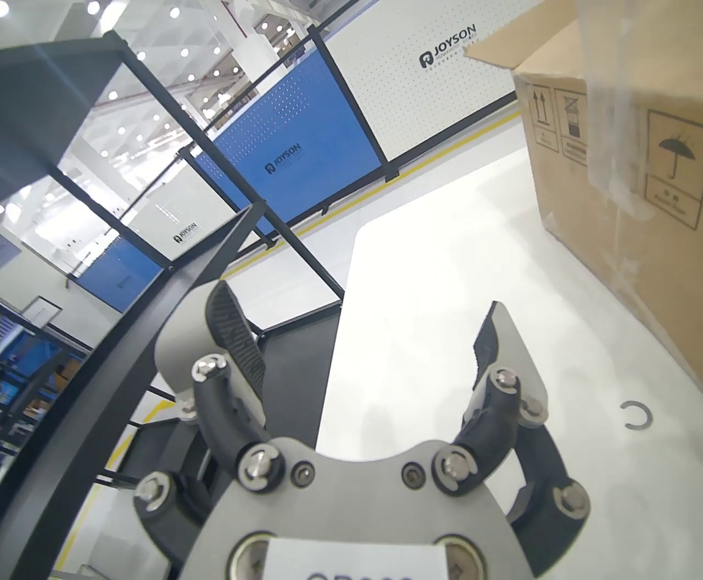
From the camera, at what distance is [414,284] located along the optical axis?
1.111 feet

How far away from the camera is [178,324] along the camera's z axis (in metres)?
0.087

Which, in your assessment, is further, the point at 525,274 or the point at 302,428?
the point at 302,428

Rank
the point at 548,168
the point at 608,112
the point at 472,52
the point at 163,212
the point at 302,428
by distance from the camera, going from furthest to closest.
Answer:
1. the point at 163,212
2. the point at 302,428
3. the point at 472,52
4. the point at 548,168
5. the point at 608,112

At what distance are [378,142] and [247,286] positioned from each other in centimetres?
167.0

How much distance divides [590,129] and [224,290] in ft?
0.706

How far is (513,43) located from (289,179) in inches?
94.95

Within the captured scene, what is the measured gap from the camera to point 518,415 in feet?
0.245

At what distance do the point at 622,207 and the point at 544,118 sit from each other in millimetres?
90

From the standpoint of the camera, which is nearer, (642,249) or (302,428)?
(642,249)

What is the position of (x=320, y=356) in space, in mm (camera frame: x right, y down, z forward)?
(-94, 165, 651)

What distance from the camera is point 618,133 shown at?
121 millimetres

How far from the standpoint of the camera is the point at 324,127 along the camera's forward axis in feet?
6.779

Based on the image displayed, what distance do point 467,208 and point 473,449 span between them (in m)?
0.380

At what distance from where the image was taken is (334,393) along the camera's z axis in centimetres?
29.0

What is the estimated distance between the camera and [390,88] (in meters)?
1.866

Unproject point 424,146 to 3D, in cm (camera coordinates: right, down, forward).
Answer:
(53.5, -117.8, 212.9)

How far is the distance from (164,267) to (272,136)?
74.55 inches

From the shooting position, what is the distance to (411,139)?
2.097 meters

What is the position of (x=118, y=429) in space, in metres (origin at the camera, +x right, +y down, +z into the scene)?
(-0.238, 0.138, 0.244)

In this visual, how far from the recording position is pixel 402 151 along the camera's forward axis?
7.113 feet

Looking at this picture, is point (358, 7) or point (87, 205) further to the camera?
point (358, 7)

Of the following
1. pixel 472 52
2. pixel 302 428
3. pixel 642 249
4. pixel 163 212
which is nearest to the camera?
pixel 642 249
